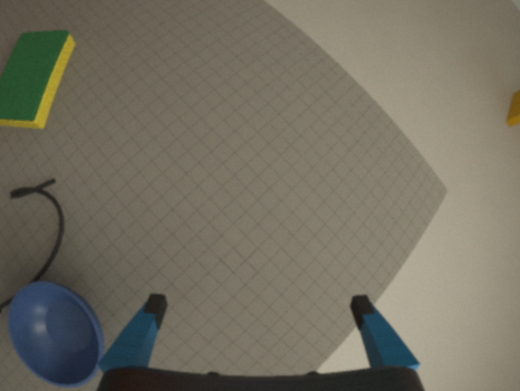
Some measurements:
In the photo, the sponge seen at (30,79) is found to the left of the gripper.
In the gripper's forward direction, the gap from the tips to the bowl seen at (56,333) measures 2 centimetres.
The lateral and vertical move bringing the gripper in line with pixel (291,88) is 4 centimetres to the right and 10 centimetres up.
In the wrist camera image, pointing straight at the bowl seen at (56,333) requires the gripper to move down.
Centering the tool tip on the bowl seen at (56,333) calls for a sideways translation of 18 centimetres to the left.
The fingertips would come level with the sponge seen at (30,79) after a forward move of 12 centimetres.
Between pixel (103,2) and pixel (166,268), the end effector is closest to pixel (166,268).
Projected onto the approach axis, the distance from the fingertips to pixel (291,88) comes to 19 centimetres.
